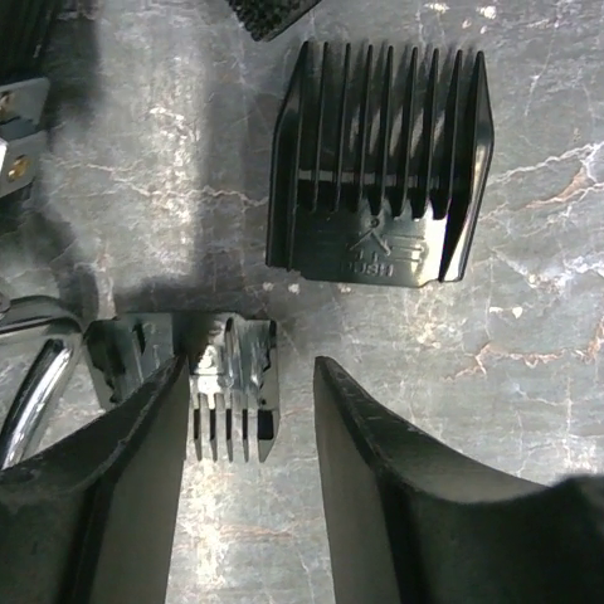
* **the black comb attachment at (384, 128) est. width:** 0.048 m
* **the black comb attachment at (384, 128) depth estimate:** 0.118 m
